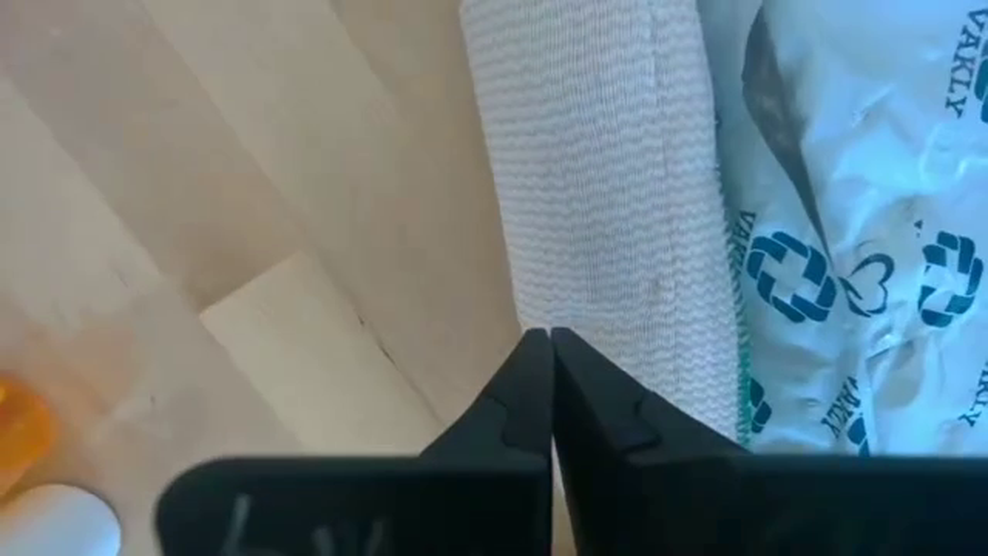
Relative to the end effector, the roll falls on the right.
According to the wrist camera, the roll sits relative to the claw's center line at 34 mm up.
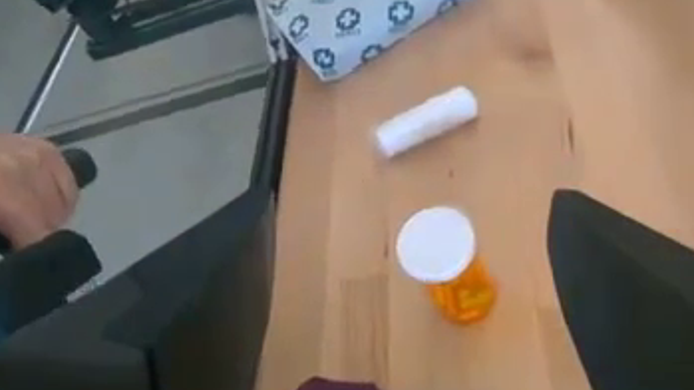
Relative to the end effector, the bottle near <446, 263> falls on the right.
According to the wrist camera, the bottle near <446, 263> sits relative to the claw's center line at 144 mm down.
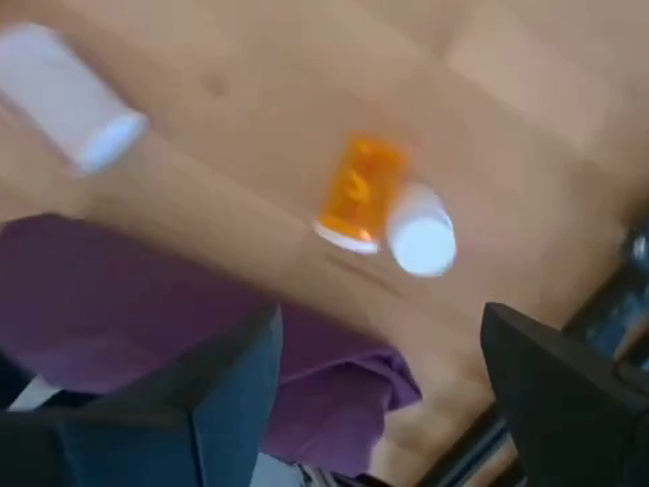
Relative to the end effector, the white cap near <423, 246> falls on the right.
